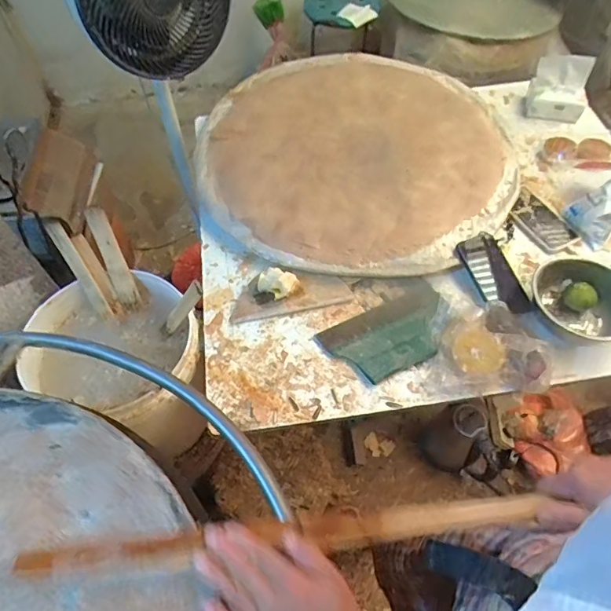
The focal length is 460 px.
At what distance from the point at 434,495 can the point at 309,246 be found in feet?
2.743

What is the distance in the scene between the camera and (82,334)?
2.787ft

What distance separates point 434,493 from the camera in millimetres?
1269

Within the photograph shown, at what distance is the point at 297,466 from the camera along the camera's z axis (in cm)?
110.0

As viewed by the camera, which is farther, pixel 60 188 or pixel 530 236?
pixel 60 188

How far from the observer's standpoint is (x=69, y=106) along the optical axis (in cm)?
222.8

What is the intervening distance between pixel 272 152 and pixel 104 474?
2.414 feet

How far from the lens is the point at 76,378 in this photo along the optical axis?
2.567 feet

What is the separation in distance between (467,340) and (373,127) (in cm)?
53.5

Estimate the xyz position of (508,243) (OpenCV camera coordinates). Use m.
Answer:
(0.388, -0.119, 0.880)

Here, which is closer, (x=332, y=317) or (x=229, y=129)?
(x=332, y=317)

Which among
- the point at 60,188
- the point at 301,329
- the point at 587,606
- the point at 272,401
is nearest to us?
the point at 587,606

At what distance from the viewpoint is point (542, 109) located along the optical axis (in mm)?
1071

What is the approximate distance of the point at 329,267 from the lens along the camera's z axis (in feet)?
2.712

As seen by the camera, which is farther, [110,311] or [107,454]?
[110,311]

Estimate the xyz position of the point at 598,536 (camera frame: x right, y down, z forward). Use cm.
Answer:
(16.7, 13.2, 26.2)

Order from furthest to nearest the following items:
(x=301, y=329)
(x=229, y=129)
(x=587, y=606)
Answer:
1. (x=229, y=129)
2. (x=301, y=329)
3. (x=587, y=606)

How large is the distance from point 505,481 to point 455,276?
780 millimetres

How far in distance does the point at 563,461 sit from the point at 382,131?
3.299 feet

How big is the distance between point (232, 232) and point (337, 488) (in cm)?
79.1

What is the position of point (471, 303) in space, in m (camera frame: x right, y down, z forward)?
(0.285, -0.003, 0.789)

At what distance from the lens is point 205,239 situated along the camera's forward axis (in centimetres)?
91.3

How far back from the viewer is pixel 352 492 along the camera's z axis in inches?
50.25
